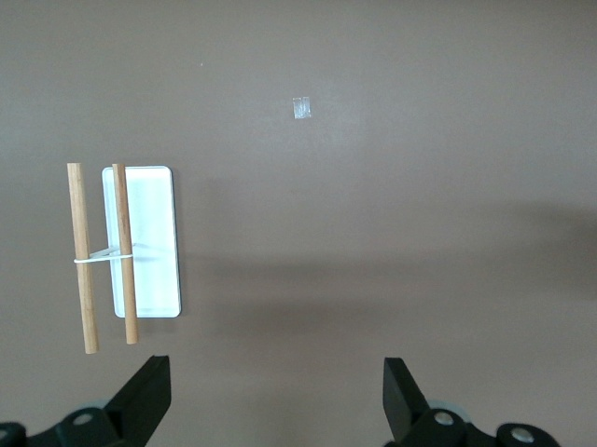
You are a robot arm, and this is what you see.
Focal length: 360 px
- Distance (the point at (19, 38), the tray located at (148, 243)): 0.357m
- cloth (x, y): Not found
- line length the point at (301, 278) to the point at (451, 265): 0.234m
